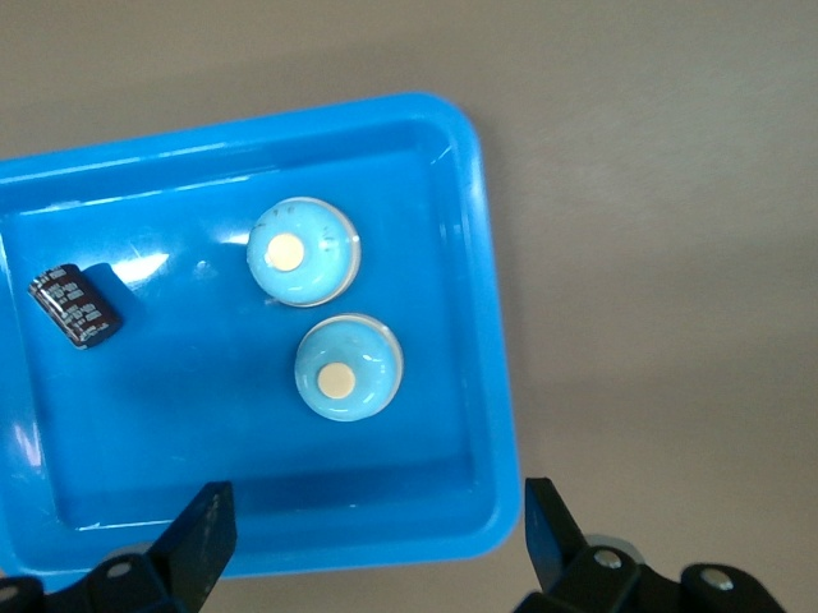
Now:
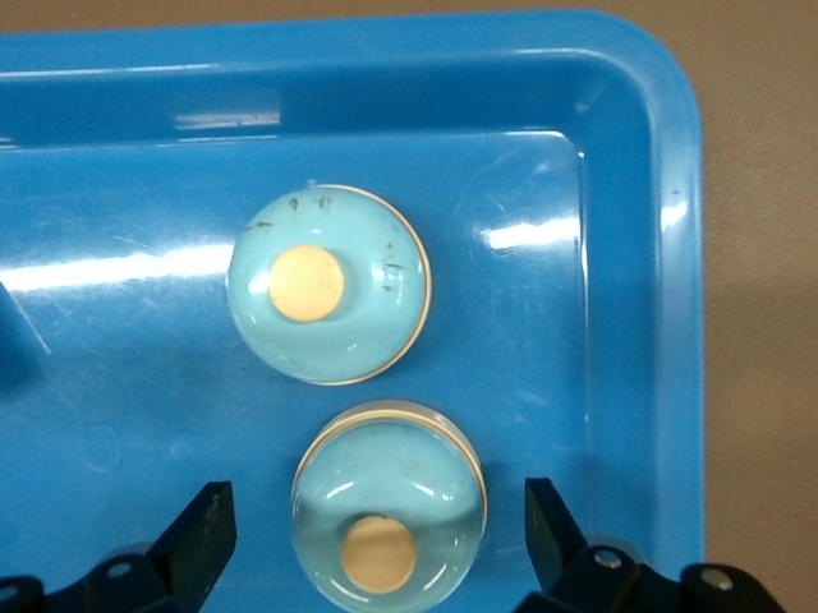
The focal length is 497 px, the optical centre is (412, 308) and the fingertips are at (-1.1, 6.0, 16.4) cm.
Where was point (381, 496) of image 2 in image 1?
[336, 354]
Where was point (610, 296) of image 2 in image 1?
[454, 240]
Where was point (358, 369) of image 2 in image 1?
[320, 294]
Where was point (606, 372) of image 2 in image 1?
[457, 282]
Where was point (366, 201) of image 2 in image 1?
[313, 206]
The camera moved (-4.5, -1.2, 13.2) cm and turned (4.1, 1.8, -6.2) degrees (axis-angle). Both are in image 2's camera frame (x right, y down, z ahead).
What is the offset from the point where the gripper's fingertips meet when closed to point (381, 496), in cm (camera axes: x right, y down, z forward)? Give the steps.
Same point in image 1: (336, 354)
Lens distortion: small
With the camera's turn undone = (336, 354) rotated by (-4.1, -1.8, 6.2) degrees = (313, 381)
Parallax in y = 381 - 496 = -115 px
Pixels from centre = 381 - 308 = 73 px
Depth = (focal length * move down - pixels from centre * move ahead) / parallax = (497 * (-1.2) - 73 * 13.2) / (-115) = (-596.4 - 963.6) / (-115) = -1560 / (-115) = 13.6 cm
Right of the camera = (x - centre x) * depth / focal length = (381 - 412) * 13.6 / 497 = -0.8 cm
Down from the camera = (y - centre y) * depth / focal length = (496 - 308) * 13.6 / 497 = 5.1 cm
Offset = (right, down, depth) - fingertips = (-0.8, 5.1, 13.6) - (-1.1, 6.0, 16.4) = (0.3, -0.9, -2.8) cm
Would the fingertips close on that exact spot? maybe
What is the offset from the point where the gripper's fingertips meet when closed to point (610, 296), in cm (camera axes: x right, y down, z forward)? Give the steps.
Same point in image 1: (454, 240)
Lens distortion: small
With the camera's turn undone = (454, 240) rotated by (-4.1, -1.8, 6.2) degrees = (443, 280)
Parallax in x = 443 - 610 = -167 px
Pixels from centre = 443 - 412 = 31 px
Depth = (focal length * move right - pixels from centre * move ahead) / parallax = (497 * (-4.5) - 31 * 13.2) / (-167) = (-2236.5 - 409.2) / (-167) = -2645.7 / (-167) = 15.8 cm
Right of the camera = (x - centre x) * depth / focal length = (610 - 412) * 15.8 / 497 = 6.3 cm
Down from the camera = (y - centre y) * depth / focal length = (296 - 308) * 15.8 / 497 = -0.4 cm
Offset = (right, down, depth) - fingertips = (6.3, -0.4, 15.8) - (-1.1, 6.0, 16.4) = (7.4, -6.4, -0.6) cm
Would the fingertips close on that exact spot? no
